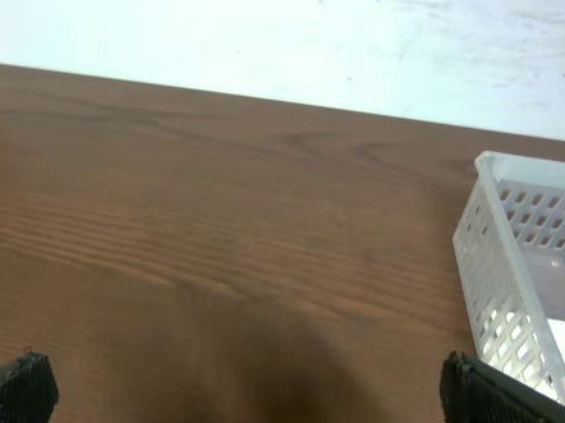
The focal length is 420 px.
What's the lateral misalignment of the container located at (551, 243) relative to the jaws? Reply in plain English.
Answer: That's 11.3 inches to the right.
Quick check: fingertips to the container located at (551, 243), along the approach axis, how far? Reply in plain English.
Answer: Roughly 10.6 inches ahead of the tips.
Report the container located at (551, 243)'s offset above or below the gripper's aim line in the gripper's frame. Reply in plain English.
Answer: Move the gripper 4.2 inches down.
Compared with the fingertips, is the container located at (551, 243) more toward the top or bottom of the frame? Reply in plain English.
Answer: The container located at (551, 243) is nearer the top of the frame than the fingertips.
